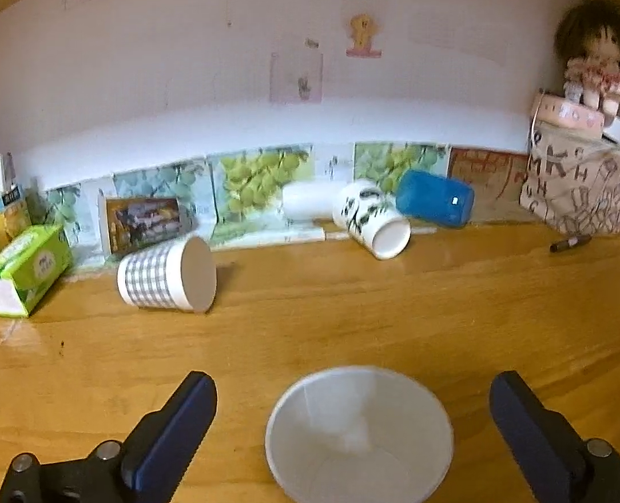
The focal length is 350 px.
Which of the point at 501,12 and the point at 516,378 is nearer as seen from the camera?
the point at 516,378

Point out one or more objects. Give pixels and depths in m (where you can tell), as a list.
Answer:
- doll (600, 61): 0.363 m
- printed bag (580, 187): 0.409 m
- wooden table (520, 330): 0.276 m
- green tissue box (26, 270)
- blue cup (434, 199): 0.471 m
- dark marker (570, 242): 0.404 m

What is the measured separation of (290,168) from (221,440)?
0.387 m

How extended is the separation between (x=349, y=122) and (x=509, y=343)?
36.3 cm

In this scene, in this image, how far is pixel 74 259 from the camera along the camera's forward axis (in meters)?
0.446

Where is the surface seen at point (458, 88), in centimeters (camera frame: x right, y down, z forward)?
(22.1, -25.7, 46.7)

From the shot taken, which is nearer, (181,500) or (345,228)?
(181,500)

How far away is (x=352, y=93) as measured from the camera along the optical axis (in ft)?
1.513

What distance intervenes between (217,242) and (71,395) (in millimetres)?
272

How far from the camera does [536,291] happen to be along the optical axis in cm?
32.7

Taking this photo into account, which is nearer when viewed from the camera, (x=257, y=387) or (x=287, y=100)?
(x=257, y=387)

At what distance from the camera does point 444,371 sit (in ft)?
0.797

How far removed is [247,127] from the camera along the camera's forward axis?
0.468 metres

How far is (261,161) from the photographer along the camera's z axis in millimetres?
492

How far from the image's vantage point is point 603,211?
1.409 feet

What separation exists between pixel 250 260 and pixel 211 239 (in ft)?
0.282

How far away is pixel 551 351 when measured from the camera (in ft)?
0.804

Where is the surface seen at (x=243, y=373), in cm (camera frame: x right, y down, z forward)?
(-5.3, 9.2, 25.5)
